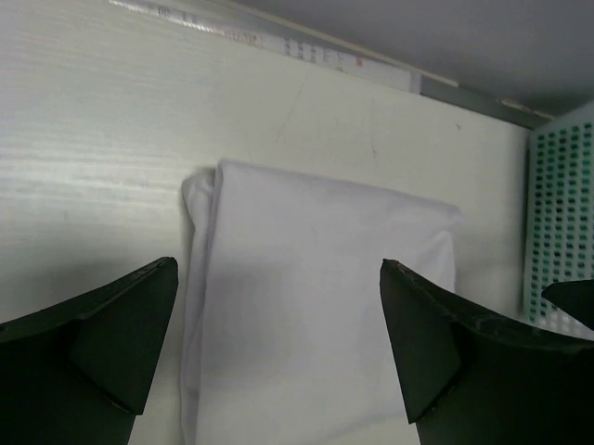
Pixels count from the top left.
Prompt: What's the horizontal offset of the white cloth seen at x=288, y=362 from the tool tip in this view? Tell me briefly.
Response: Close to 0.4 cm to the right.

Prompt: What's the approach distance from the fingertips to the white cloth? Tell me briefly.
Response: Approx. 1.9 cm.

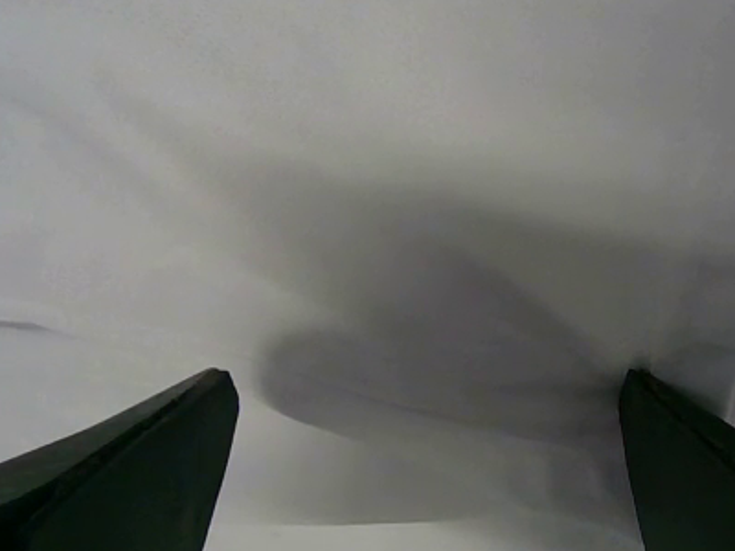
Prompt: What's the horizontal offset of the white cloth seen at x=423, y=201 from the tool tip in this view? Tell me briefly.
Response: Close to 0.1 cm to the left.

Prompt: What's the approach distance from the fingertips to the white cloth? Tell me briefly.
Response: Approx. 2.8 cm.

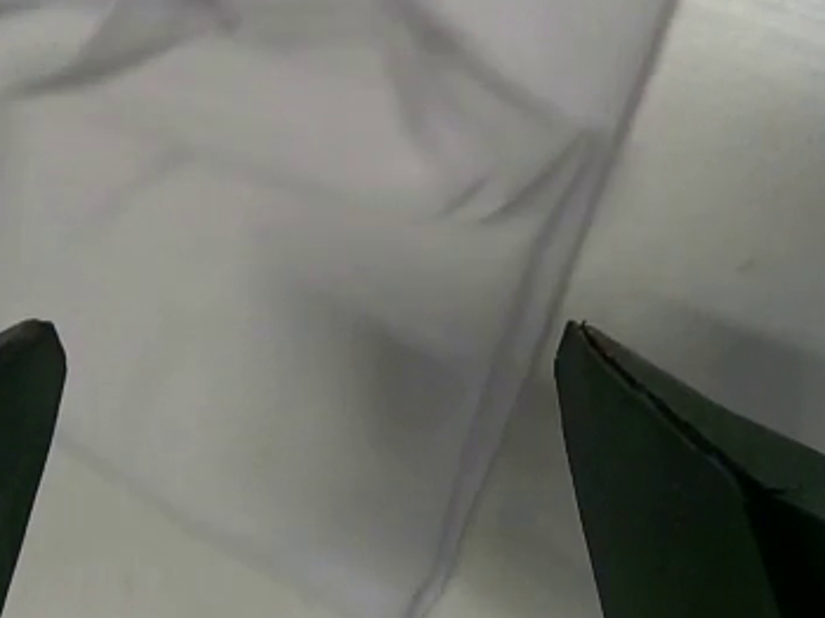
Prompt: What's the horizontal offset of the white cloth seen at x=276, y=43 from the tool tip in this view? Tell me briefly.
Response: Close to 1.4 cm to the left.

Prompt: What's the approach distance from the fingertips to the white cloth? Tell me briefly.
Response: Approx. 11.9 cm.

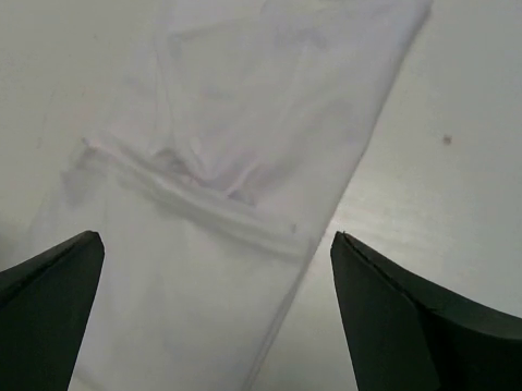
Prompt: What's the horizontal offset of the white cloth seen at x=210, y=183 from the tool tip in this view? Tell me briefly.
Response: Close to 1.4 cm to the left.

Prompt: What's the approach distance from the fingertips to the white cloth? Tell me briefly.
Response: Approx. 14.5 cm.

